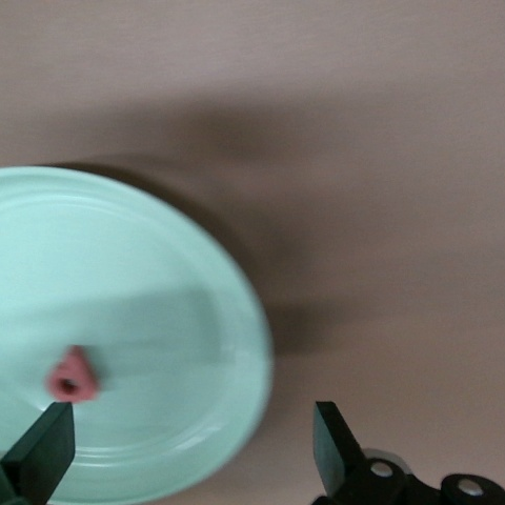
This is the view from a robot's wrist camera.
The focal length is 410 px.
Straight-line distance, gripper fingertips to the green plate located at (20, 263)? Tell me briefly.
That's about 111 millimeters.

